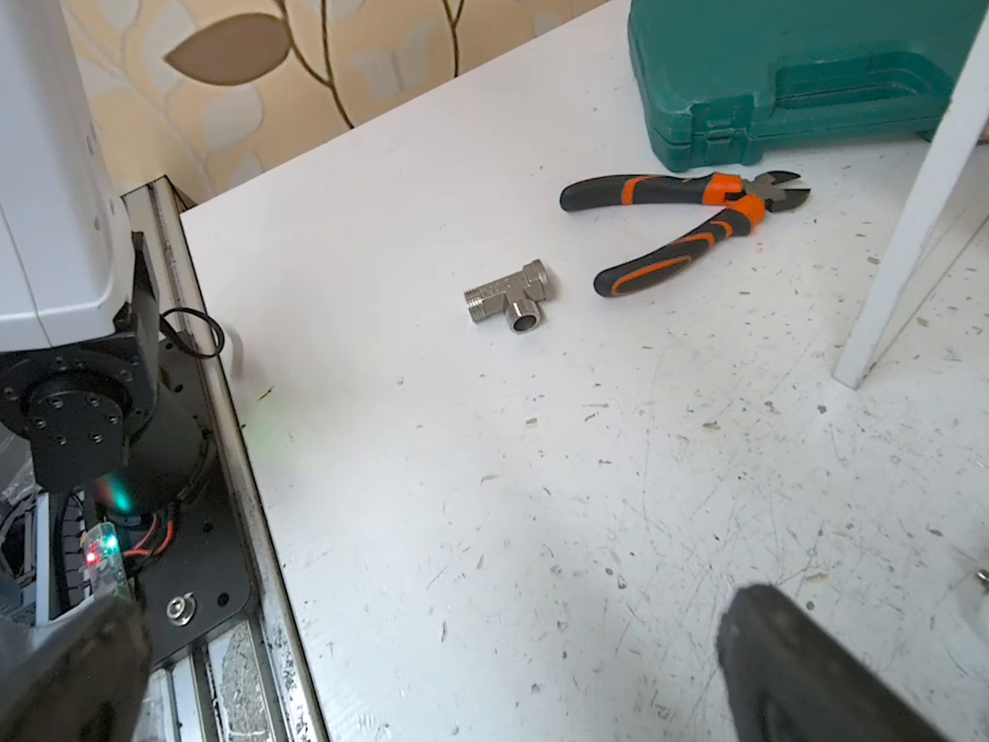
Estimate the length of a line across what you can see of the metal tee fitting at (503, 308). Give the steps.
Real span: about 5.1 cm
Edge pixels: (474, 322), (549, 287)
Span in the image = sqrt((549 - 474)^2 + (322 - 287)^2) = 83 px
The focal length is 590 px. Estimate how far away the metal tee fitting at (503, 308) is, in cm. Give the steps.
Depth = focal length * real span / span in the image = 590 * 5.1 / 83 = 36.3 cm
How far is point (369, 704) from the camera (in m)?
0.267
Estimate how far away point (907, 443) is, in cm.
28.5
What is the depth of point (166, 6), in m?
0.500
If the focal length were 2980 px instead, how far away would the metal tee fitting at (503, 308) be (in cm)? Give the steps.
Depth = focal length * real span / span in the image = 2980 * 5.1 / 83 = 183.1 cm
